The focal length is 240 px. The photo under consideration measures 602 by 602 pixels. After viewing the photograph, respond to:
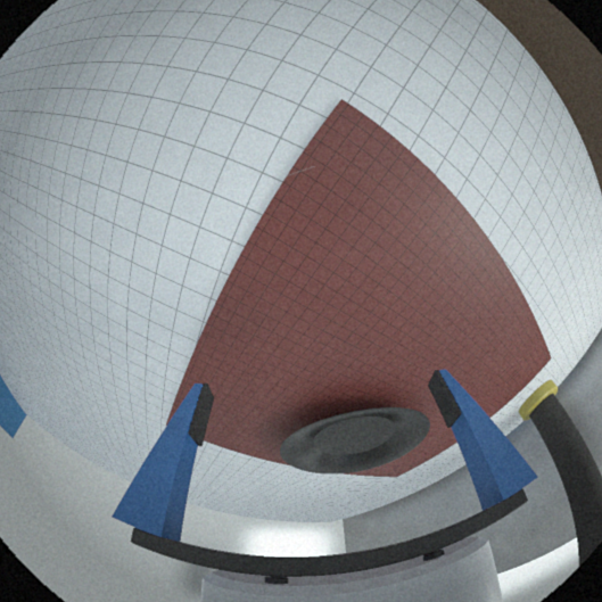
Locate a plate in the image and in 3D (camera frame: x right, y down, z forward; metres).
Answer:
[355,440], at (0.062, 0.161, 0.238)

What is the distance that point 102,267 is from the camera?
134 millimetres

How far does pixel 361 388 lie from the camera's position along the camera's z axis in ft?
0.64

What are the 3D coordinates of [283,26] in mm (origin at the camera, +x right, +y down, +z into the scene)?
(-10, -146, 66)

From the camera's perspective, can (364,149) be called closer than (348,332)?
Yes

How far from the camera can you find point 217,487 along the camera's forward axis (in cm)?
37.2

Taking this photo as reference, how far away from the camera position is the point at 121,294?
14.6 cm

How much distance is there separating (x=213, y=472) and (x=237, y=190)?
42.3 centimetres

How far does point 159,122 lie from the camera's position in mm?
92

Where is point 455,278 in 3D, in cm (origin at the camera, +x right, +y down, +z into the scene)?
(10.7, -1.5, 14.2)

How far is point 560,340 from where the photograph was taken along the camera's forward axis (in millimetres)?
192

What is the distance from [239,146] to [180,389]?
8.01 inches

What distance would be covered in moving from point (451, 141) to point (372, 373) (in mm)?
177

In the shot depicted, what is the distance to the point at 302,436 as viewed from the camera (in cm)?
21.0

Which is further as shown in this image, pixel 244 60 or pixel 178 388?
pixel 178 388

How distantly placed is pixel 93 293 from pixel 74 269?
0.091 feet

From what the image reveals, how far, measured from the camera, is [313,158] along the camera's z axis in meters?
0.11

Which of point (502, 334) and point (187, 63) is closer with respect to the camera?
point (187, 63)
